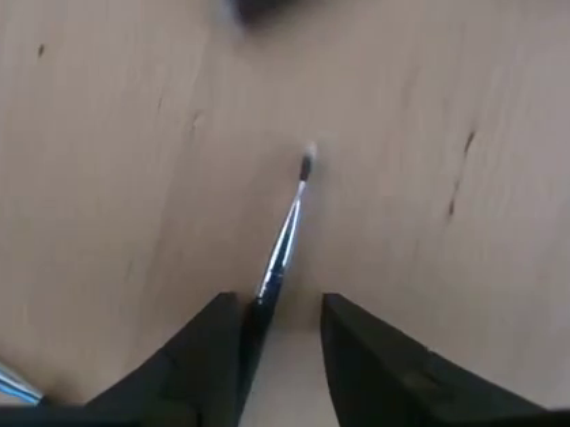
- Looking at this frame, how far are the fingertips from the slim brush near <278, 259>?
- approximately 0.7 inches
